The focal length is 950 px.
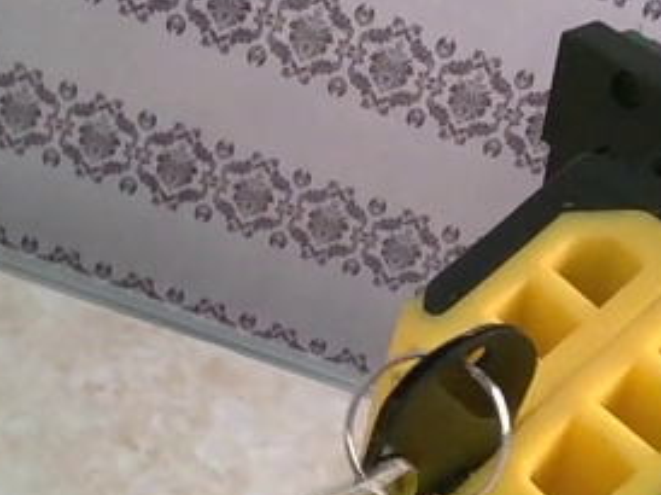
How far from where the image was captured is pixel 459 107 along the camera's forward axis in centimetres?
66.6

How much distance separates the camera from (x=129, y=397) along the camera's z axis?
0.60 m

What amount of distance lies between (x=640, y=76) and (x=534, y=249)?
0.130 feet

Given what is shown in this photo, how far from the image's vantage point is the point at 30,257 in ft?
2.48

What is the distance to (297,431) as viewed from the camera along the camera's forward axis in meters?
0.63

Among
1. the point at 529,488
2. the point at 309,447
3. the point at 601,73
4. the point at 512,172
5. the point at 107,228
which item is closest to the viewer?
the point at 529,488

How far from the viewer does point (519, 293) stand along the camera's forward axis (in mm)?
132

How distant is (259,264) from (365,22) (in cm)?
20.9

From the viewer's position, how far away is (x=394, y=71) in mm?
660

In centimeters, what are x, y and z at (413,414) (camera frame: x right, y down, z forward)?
(1.0, 2.1, 11.8)

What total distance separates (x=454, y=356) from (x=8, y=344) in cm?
53.4

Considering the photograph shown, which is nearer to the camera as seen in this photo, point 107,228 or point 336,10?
point 336,10

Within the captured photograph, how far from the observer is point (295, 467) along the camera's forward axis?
59.8 centimetres

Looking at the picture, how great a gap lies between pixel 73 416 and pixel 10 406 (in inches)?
1.38

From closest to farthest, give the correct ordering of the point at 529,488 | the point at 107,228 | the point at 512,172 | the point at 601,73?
1. the point at 529,488
2. the point at 601,73
3. the point at 512,172
4. the point at 107,228

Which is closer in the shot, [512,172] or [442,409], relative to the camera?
[442,409]

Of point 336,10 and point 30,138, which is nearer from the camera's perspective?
point 336,10

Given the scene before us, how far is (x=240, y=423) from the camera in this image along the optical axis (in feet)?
2.02

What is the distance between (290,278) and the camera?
748 millimetres

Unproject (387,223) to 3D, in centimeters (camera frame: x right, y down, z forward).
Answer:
(4.4, -1.9, 71.7)

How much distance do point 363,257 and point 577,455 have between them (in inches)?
24.20

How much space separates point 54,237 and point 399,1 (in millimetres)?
326

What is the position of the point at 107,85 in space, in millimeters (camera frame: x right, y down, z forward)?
(-158, -116, 690)
